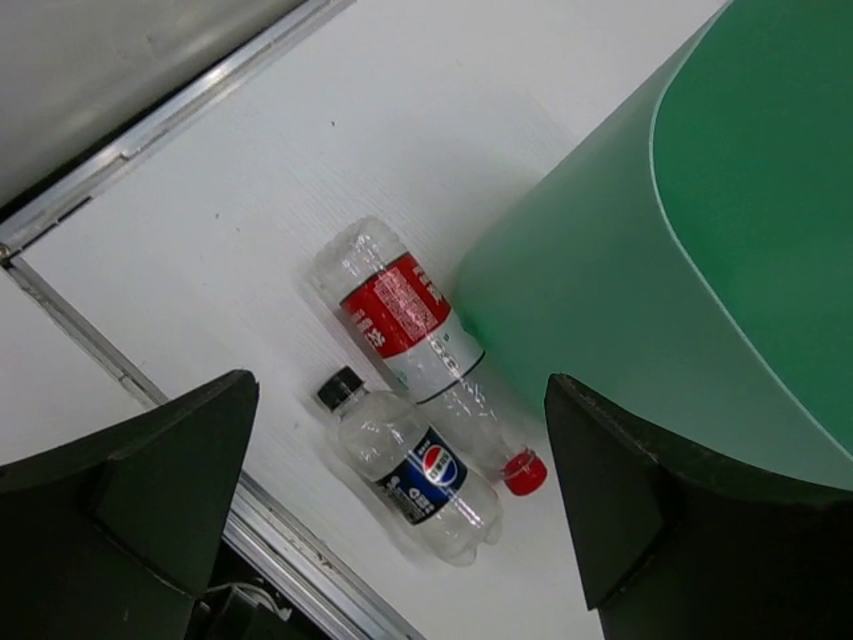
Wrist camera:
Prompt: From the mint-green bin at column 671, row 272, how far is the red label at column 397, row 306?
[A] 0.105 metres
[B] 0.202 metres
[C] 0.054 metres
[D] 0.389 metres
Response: [B] 0.202 metres

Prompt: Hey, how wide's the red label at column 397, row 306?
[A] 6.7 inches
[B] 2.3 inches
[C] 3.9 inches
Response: [B] 2.3 inches

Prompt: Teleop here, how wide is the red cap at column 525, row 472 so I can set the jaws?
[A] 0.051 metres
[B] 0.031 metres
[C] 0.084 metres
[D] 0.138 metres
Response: [B] 0.031 metres

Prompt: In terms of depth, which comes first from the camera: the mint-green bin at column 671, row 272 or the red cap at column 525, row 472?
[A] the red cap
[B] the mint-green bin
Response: [B] the mint-green bin

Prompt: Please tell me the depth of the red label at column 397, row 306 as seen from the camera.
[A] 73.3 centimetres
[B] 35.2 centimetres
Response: [B] 35.2 centimetres

